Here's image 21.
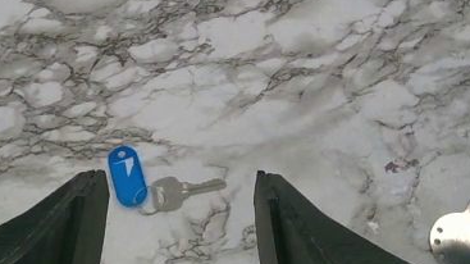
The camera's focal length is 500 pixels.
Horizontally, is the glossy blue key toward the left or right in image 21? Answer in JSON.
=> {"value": "left"}
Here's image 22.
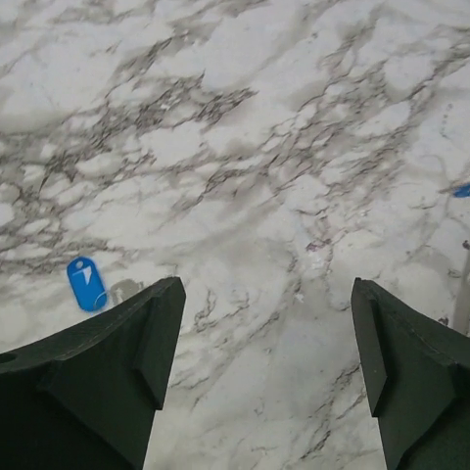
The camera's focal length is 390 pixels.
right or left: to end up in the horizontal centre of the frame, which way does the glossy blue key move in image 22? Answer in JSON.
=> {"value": "right"}
